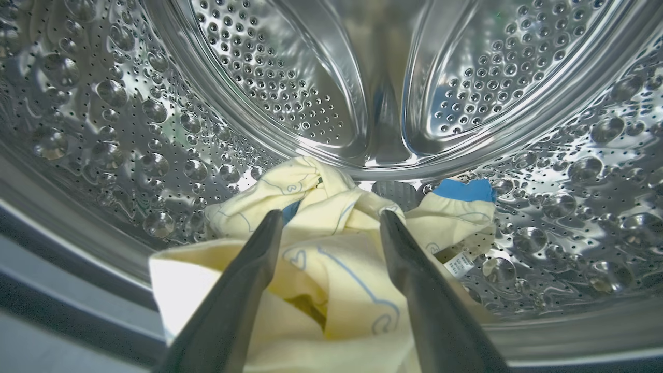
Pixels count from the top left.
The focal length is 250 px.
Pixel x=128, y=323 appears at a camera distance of 0.119 m.
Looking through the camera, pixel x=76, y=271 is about 0.112 m away.
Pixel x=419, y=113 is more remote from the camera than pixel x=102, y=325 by 0.212 m.
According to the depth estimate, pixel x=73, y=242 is 0.115 m from the camera.
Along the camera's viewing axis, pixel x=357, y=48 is 0.273 m out.
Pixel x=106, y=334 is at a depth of 0.111 m.
